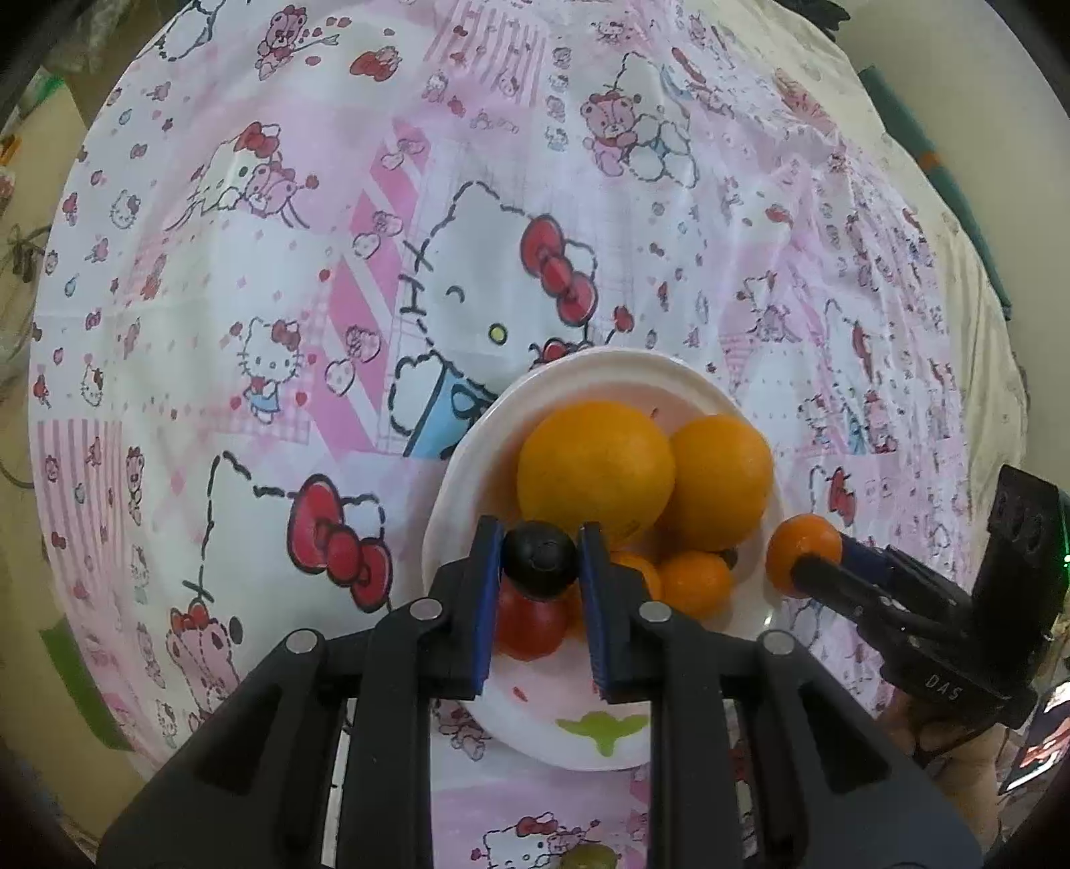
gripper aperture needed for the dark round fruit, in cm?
2.2 centimeters
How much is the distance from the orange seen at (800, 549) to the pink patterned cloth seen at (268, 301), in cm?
24.3 centimeters
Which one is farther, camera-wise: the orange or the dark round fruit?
the orange
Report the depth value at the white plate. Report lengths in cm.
14.6 centimeters
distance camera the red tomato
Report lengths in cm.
13.9 centimeters
